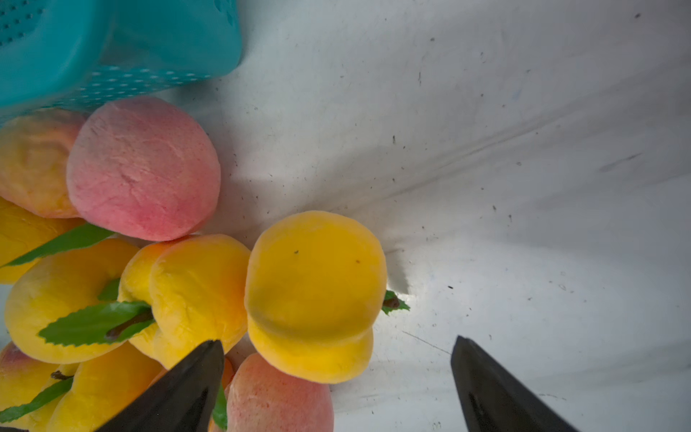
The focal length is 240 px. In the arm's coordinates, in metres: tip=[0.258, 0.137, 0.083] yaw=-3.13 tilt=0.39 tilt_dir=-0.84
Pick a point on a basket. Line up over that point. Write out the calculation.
Basket: at (85, 53)
Going straight down, the gripper lands at: (340, 349)
Offset right in the picture ≈ -0.052 m
Offset up in the picture ≈ 0.092 m
Picture right, in the arm's axes = (cos(yaw), sin(yaw)) = (cos(-3.13), sin(-3.13)) = (-1.000, -0.012)
Picture up, in the arm's axes = (-sin(yaw), cos(yaw)) = (0.012, -1.000)
Move = offset right × picture right + offset up × picture up = -0.052 × (-1.000, -0.012) + 0.092 × (0.012, -1.000) = (0.053, -0.091) m
New position = tip + move = (0.258, 0.137) + (0.053, -0.091) = (0.311, 0.046) m
Distance to move = √(0.053² + (-0.091)²) = 0.105 m
Lined up to begin with (within 0.02 m)? 0.105 ≥ 0.02, so no
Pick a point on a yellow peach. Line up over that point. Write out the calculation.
Yellow peach: at (63, 284)
Going straight down, the gripper lands at: (340, 349)
Offset right in the picture ≈ -0.178 m
Offset up in the picture ≈ 0.000 m
Picture right, in the arm's axes = (cos(yaw), sin(yaw)) = (cos(-3.13), sin(-3.13)) = (-1.000, -0.012)
Picture up, in the arm's axes = (-sin(yaw), cos(yaw)) = (0.012, -1.000)
Move = offset right × picture right + offset up × picture up = -0.178 × (-1.000, -0.012) + 0.000 × (0.012, -1.000) = (0.178, 0.002) m
New position = tip + move = (0.258, 0.137) + (0.178, 0.002) = (0.436, 0.139) m
Distance to move = √(0.178² + 0.002²) = 0.178 m
Lined up to begin with (within 0.02 m)? 0.178 ≥ 0.02, so no
